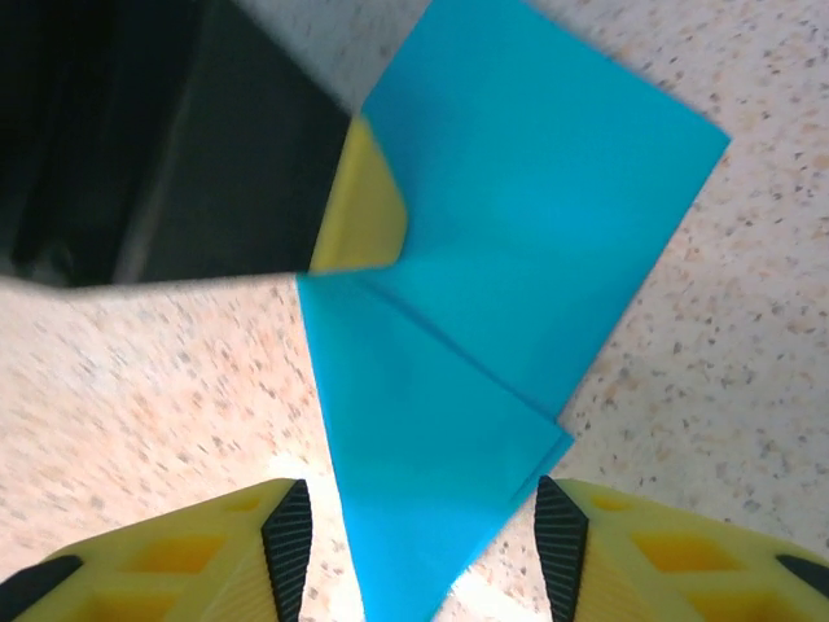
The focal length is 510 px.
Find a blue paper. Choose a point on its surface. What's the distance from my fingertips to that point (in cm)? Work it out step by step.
Where the fingertips would meet: pixel (424, 504), depth: about 9.3 cm
Blue paper: pixel (548, 169), depth: about 16.3 cm
Forward = object depth - fingertip depth = 16.3 - 9.3 = 7.0 cm
Right of the fingertips: about 4.1 cm
Down from the fingertips: about -8.2 cm
Distance = sqrt(forward^2 + right^2 + down^2) = sqrt(7.0^2 + 4.1^2 + (-8.2)^2) = 11.5 cm
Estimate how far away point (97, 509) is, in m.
0.209
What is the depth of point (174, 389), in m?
0.205
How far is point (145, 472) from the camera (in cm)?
20.3
